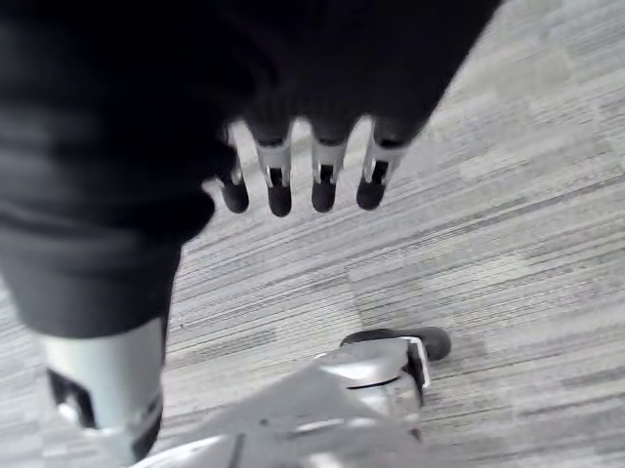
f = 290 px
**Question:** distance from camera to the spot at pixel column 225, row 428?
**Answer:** I'd estimate 5.4 inches.

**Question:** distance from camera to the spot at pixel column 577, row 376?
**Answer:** I'd estimate 17.0 inches.

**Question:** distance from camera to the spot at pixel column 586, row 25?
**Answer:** I'd estimate 19.3 inches.

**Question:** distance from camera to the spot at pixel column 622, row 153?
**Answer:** I'd estimate 17.7 inches.

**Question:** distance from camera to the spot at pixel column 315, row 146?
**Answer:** I'd estimate 5.3 inches.

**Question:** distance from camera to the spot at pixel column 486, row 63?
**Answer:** I'd estimate 21.1 inches.

